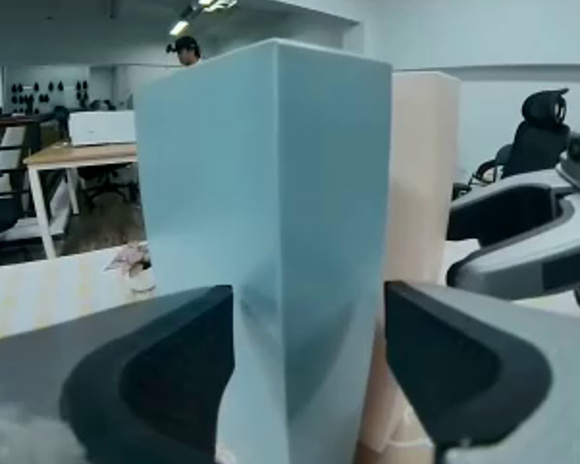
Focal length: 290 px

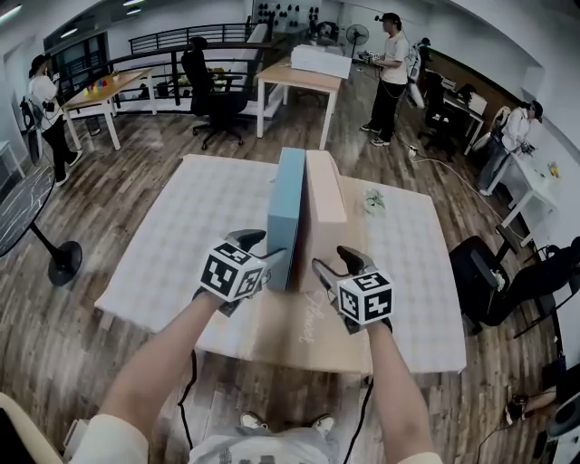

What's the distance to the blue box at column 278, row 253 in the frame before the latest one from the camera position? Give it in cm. 9 centimetres, roughly.
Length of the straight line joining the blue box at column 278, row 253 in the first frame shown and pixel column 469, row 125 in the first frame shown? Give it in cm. Looks like 318 centimetres.
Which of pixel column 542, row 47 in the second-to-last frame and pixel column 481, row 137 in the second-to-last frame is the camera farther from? Pixel column 481, row 137 in the second-to-last frame, it's more distant.
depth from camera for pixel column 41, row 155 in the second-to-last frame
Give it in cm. The depth is 162 centimetres.
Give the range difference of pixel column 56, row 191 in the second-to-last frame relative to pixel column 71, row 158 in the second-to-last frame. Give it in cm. Close to 115 centimetres.
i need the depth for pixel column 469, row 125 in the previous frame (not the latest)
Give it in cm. It's 250 centimetres away.
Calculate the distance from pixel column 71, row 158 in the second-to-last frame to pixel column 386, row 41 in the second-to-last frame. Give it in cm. approx 331 centimetres
